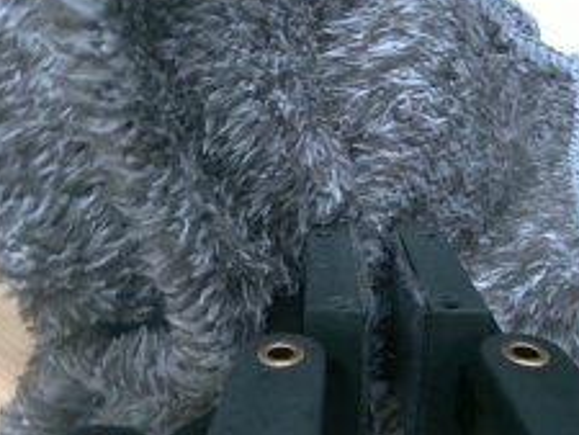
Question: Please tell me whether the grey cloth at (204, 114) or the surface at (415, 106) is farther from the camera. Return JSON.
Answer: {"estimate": "surface at (415, 106)"}

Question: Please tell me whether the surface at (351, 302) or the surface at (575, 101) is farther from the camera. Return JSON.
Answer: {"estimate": "surface at (575, 101)"}

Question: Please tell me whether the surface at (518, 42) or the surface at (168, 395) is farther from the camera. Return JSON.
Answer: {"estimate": "surface at (518, 42)"}

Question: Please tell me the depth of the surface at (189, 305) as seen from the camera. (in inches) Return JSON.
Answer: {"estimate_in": 3.5}

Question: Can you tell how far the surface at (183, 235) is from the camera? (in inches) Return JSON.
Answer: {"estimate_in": 3.5}

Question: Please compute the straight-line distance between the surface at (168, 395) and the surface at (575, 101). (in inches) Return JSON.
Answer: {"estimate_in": 5.5}

